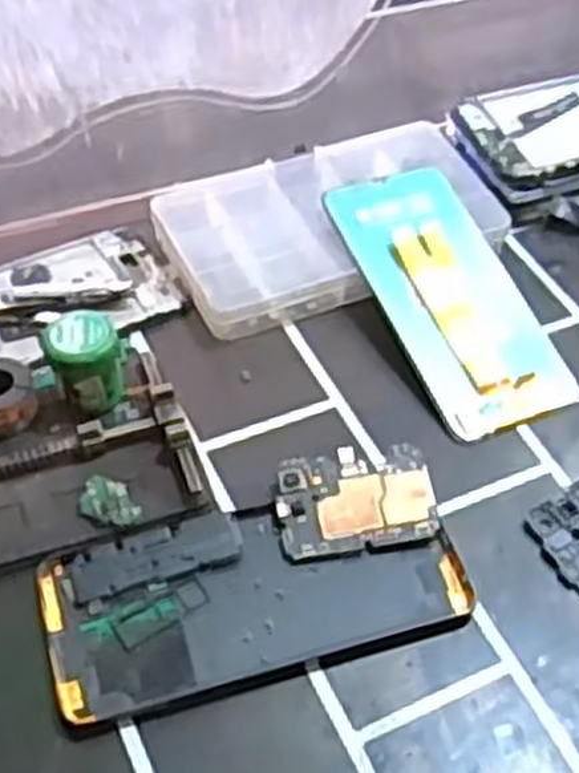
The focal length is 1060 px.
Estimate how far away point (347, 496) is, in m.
0.450
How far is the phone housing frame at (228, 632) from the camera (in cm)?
42.9
